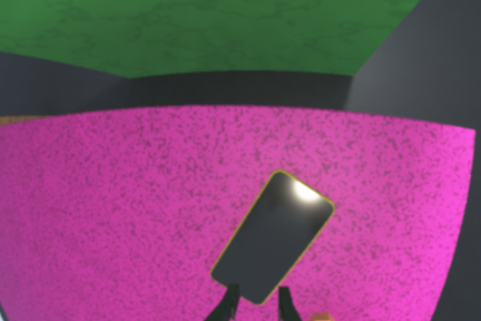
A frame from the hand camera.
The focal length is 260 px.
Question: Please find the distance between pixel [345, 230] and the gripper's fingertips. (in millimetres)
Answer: 135 millimetres

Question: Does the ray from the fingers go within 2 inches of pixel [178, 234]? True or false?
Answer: false

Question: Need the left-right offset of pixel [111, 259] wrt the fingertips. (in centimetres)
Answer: left: 22.8 centimetres

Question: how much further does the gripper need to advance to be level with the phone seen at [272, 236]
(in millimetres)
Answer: 104 millimetres

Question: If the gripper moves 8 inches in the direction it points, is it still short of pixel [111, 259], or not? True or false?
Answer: false

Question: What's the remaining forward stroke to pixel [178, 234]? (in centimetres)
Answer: 12.4 centimetres

